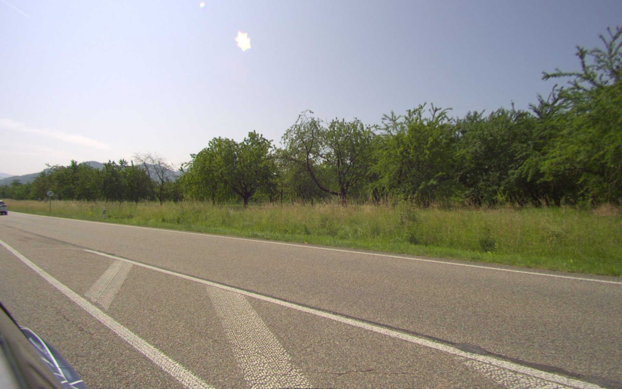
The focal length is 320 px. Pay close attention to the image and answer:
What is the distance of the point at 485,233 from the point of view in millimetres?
9429

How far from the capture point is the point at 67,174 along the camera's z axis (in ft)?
213

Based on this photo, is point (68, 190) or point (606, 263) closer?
point (606, 263)

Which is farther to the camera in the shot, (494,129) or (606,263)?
(494,129)

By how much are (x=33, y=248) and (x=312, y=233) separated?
9.40m

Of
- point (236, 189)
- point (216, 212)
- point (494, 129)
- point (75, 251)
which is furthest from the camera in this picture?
point (236, 189)

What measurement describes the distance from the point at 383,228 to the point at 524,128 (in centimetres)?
1714

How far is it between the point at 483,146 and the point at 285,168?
17.5 metres

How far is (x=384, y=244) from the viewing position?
31.6 ft

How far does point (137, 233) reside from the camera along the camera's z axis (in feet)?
46.6

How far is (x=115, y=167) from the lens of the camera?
6034 cm

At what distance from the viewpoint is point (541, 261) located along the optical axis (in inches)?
269

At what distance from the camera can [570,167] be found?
13646mm

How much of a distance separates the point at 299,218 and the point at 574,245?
377 inches

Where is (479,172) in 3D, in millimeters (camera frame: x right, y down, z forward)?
(12917, -1475, 24131)

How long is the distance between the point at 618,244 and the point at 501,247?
2428mm

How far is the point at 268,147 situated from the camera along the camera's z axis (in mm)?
32189

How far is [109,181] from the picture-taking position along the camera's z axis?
58.7 metres

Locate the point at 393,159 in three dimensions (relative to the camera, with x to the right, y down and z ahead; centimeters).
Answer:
(537, -205, 1993)

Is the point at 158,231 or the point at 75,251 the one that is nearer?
the point at 75,251

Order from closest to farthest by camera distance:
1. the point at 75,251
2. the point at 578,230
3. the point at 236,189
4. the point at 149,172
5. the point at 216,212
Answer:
the point at 578,230
the point at 75,251
the point at 216,212
the point at 236,189
the point at 149,172

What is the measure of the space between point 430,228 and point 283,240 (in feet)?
15.9

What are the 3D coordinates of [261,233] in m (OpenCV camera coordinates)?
(-1.97, 1.72, 14.38)
